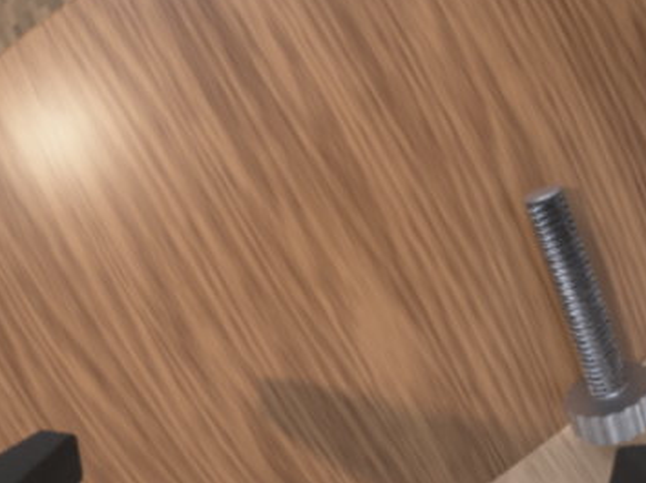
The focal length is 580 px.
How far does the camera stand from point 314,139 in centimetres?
15.7

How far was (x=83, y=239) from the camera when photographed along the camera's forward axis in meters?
0.161

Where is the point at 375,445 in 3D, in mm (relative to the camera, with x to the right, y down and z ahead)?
(16, 63, 170)

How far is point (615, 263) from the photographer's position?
16.1 centimetres

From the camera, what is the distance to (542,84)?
15.4 centimetres

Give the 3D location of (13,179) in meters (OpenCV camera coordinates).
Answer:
(-0.094, -0.020, 0.158)

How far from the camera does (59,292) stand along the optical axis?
6.42 inches

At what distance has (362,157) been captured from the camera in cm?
15.7

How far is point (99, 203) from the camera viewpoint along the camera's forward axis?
0.159 meters

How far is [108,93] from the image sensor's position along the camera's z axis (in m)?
0.155
